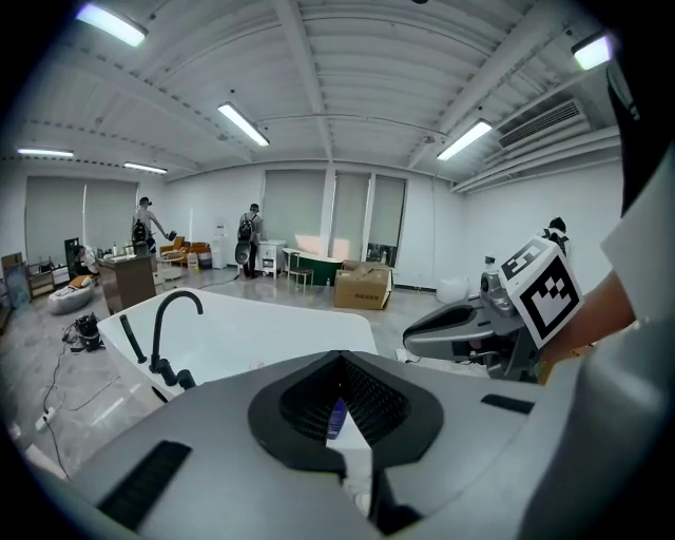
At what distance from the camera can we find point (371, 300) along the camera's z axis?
2.404m

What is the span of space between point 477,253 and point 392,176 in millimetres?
2588

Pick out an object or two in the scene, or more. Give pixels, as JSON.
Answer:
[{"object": "blue bottle", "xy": [334, 419]}]

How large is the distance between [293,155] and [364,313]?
364.5cm

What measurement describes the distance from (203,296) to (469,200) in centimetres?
510.3

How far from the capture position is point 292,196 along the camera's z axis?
359.6 centimetres

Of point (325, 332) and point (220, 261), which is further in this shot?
point (220, 261)

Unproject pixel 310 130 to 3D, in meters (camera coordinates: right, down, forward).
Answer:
(-0.507, -2.566, 2.312)

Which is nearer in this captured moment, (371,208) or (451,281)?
(451,281)

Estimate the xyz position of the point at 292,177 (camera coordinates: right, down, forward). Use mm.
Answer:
(-1121, -2290, 3487)

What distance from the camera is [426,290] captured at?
369.2cm

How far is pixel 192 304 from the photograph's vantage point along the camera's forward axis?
96.1cm

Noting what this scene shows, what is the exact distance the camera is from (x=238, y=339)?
923mm

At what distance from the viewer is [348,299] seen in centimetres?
241.5

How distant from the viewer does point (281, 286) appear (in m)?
3.057

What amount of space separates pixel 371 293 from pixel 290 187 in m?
3.155

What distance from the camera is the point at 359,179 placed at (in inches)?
135.83
